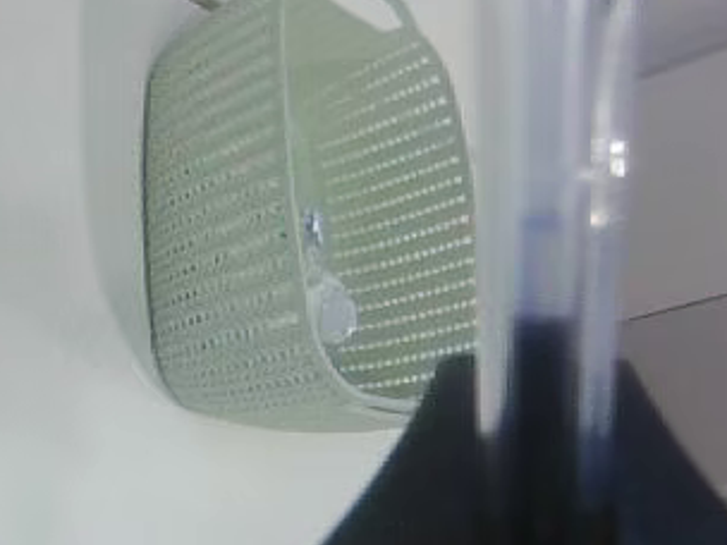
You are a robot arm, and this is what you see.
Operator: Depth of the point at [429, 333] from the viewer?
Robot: 60.3 cm
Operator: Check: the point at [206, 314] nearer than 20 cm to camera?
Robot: no
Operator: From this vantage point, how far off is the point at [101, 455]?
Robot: 49.3 cm
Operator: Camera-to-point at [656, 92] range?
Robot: 197.0 cm
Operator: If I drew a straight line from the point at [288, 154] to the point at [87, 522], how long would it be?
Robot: 15.8 cm
